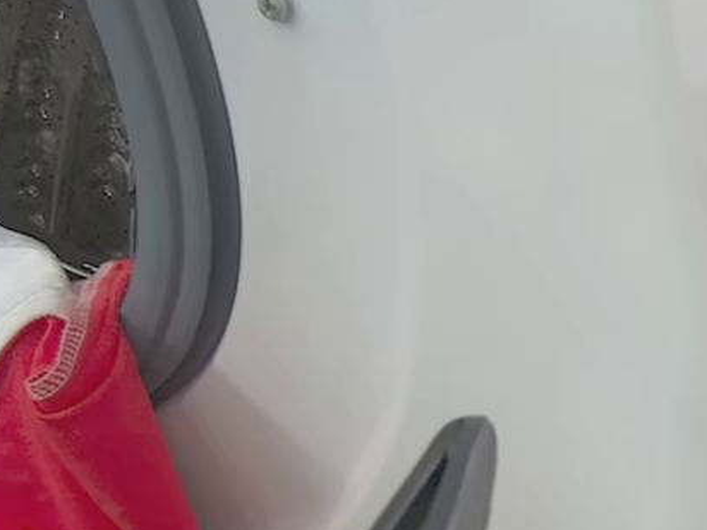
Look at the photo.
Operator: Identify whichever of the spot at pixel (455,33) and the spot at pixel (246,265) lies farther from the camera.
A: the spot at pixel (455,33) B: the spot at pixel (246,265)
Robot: B
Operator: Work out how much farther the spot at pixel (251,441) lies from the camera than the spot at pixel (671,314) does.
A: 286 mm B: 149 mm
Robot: B
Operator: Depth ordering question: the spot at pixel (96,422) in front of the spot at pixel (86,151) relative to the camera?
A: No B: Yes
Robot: B
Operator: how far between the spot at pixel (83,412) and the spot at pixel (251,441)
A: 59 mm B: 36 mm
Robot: A
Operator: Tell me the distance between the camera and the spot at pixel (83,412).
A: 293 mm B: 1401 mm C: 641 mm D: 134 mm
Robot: A
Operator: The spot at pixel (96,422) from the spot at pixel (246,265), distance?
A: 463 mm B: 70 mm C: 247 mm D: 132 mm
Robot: B
